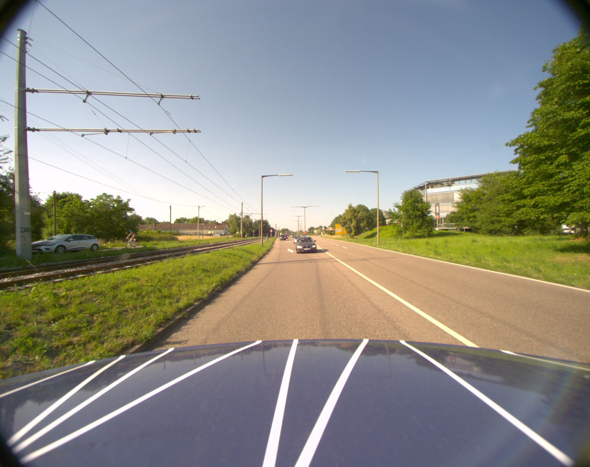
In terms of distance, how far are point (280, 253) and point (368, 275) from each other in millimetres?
12387

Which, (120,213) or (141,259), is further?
(120,213)

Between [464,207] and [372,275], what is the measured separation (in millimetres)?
48852

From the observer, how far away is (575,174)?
7919mm

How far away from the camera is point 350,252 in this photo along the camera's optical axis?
59.9ft

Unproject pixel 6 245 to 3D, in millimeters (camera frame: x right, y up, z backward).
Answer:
(-20035, -651, -14326)

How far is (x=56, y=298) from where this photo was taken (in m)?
3.76

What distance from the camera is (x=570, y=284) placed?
19.1 feet

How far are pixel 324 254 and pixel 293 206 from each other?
37.6 metres

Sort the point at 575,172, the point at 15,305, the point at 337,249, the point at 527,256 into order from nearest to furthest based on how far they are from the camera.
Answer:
the point at 15,305 → the point at 575,172 → the point at 527,256 → the point at 337,249

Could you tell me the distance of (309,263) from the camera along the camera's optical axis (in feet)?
39.7

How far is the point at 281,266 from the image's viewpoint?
1152 centimetres

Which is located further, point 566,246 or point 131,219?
point 131,219

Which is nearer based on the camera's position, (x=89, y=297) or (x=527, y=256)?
(x=89, y=297)

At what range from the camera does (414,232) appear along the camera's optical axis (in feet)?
126

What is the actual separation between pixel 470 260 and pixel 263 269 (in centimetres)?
1044

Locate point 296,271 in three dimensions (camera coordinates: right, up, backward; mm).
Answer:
(13, -1648, -9706)

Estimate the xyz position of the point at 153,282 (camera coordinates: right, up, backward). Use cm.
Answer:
(-365, -119, -531)

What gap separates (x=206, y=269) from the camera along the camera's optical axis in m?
7.82

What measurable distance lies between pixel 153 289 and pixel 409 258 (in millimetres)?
12833

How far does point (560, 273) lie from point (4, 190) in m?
30.8

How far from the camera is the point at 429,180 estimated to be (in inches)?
2311

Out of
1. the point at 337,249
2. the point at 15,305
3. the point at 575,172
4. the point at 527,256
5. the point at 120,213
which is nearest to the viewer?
the point at 15,305
